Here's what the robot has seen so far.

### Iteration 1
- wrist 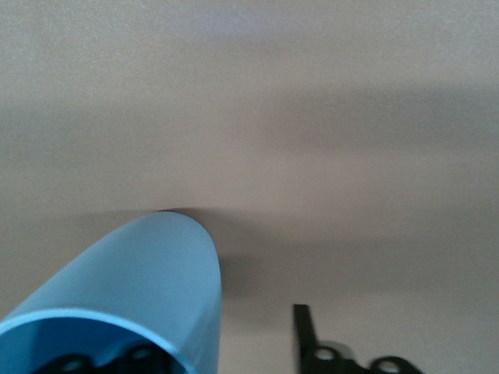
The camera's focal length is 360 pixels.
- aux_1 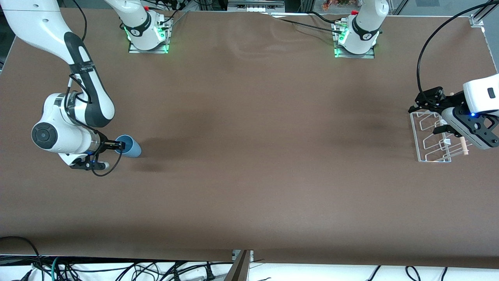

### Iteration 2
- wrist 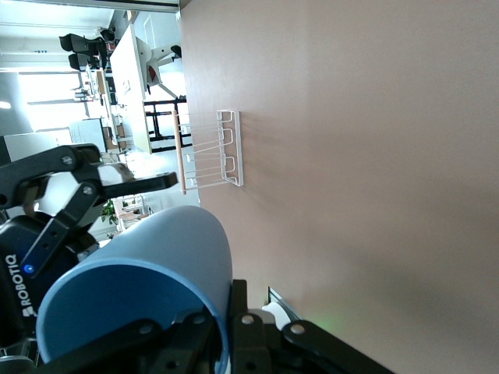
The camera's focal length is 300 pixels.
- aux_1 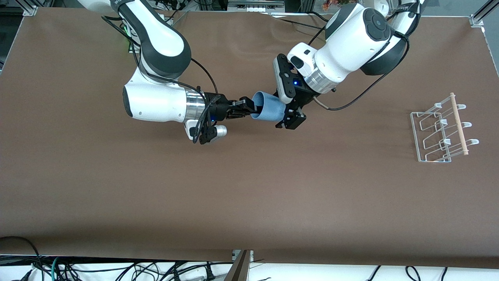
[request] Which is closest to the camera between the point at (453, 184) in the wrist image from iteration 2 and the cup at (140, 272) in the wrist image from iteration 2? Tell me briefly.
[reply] the cup at (140, 272) in the wrist image from iteration 2
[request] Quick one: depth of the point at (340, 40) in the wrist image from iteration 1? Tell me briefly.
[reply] It's 17.2 centimeters away.
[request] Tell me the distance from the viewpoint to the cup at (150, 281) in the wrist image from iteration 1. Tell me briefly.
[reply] Around 12.6 centimeters.
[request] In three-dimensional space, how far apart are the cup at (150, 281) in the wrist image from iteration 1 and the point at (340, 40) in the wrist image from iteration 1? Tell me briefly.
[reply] Around 13.7 centimeters, point to point.
